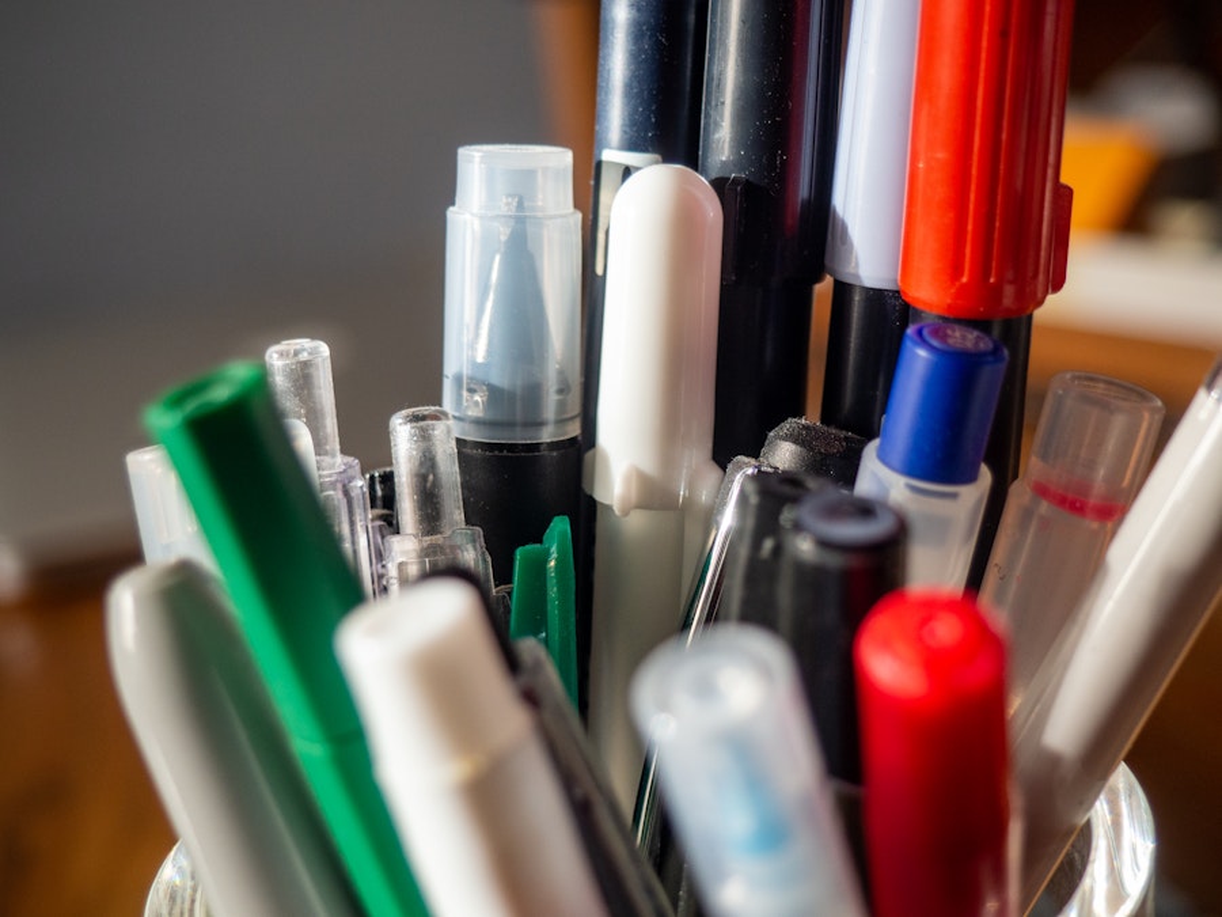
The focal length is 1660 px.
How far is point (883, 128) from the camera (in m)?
0.166
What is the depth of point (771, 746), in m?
0.115
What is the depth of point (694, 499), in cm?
17.4
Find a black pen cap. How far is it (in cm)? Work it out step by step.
Pixel: (834, 605)
Edges: (828, 770), (842, 491)
Size in the image = sqrt((842 - 828)**2 + (770 - 491)**2) = 279 px
Real size ~ 2.1 cm
Distance from the camera = focal length * real size / size in the image = 1660 * 2.1 / 279 = 12.5 cm
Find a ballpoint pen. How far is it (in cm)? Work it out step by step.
Pixel: (651, 436)
Edges: (623, 806), (672, 170)
Size in the image = sqrt((672 - 623)**2 + (806 - 170)**2) = 638 px
Real size ~ 6.6 cm
Distance from the camera = focal length * real size / size in the image = 1660 * 6.6 / 638 = 17.2 cm
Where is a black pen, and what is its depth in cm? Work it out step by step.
Pixel: (515, 341)
Edges: (507, 582), (511, 146)
Size in the image = sqrt((511 - 507)**2 + (582 - 146)**2) = 436 px
Real size ~ 4.7 cm
Distance from the camera = focal length * real size / size in the image = 1660 * 4.7 / 436 = 17.9 cm
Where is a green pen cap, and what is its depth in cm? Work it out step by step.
Pixel: (266, 540)
Edges: (204, 376), (340, 738)
Size in the image = sqrt((340 - 204)**2 + (738 - 376)**2) = 387 px
Real size ~ 2.9 cm
Distance from the camera = focal length * real size / size in the image = 1660 * 2.9 / 387 = 12.4 cm
